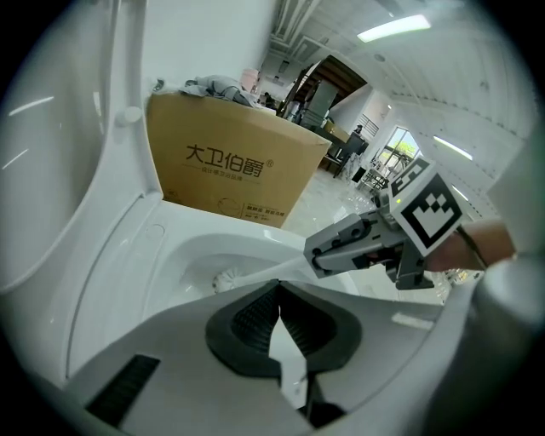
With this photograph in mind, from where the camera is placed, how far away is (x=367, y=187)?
3429 mm

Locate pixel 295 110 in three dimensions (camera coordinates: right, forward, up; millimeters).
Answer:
(634, 3073, 3075)

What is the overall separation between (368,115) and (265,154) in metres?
4.697

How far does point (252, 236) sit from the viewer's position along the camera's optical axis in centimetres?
26.8

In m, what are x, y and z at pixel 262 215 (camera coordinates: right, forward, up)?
(-0.067, 0.765, 0.003)

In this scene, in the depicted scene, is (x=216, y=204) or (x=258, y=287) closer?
(x=258, y=287)

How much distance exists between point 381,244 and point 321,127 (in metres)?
3.775

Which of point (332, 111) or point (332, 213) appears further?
point (332, 111)

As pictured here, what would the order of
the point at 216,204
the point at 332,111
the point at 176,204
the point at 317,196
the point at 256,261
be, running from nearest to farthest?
1. the point at 176,204
2. the point at 256,261
3. the point at 216,204
4. the point at 317,196
5. the point at 332,111

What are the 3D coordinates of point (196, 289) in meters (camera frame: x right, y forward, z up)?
(-0.201, 0.278, -0.191)

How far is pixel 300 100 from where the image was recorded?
297.9 centimetres

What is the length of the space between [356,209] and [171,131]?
262.0cm

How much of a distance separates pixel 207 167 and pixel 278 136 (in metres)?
0.339

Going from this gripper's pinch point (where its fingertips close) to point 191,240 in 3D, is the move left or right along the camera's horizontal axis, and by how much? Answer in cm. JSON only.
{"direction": "left", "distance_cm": 16.3}

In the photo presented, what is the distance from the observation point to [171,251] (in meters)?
0.183

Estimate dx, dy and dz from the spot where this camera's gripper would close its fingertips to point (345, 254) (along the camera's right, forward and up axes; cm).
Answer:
(8.2, 3.7, 0.6)

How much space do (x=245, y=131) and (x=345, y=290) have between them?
606mm

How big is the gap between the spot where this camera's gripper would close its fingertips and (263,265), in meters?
0.237

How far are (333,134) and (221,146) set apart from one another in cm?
320.1

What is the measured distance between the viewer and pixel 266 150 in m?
0.502

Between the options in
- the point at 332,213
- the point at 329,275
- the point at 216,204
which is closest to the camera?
the point at 329,275

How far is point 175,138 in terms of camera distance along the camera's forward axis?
413 mm

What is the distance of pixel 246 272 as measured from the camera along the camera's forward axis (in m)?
0.336

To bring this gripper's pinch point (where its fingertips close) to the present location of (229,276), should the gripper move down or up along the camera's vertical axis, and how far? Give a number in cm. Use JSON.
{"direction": "down", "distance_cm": 10.7}

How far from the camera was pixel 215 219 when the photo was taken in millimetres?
263

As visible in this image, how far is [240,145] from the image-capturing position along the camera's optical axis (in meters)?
0.475

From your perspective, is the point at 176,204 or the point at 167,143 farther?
the point at 167,143
